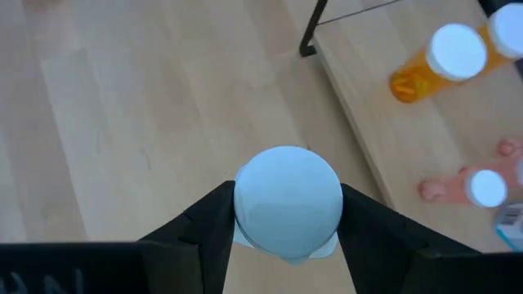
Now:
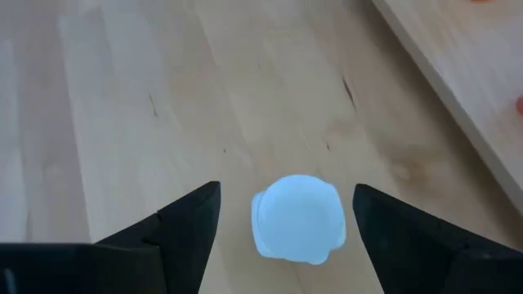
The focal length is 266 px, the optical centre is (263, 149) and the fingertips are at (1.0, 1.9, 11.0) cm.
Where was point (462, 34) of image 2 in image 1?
[390, 125]
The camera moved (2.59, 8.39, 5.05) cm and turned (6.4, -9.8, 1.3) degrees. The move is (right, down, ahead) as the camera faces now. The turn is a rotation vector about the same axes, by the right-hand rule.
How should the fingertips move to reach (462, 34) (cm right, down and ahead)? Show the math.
Same point in image 1: (390, 125)
Lens distortion: small
Without the rotation = (390, 125) rotated by (-6.4, 9.8, -1.3) degrees = (450, 150)
Parallax in y = 150 - 34 = 116 px
Pixels from centre = 150 - 149 = 1 px
Depth = (focal length × move down - pixels from centre × move ahead) / parallax = (266 × 8.39 - 1 × 5.05) / 116 = (2231.74 - 5.05) / 116 = 2226.69 / 116 = 19.2 cm
Right of the camera ≈ 14.6 cm
Down from the camera ≈ -8.4 cm
Offset = (right, down, depth) - fingertips = (14.6, -8.4, 19.2) - (1.0, 1.9, 11.0) = (13.6, -10.3, 8.2) cm
Would closing now pinch that exact spot? no
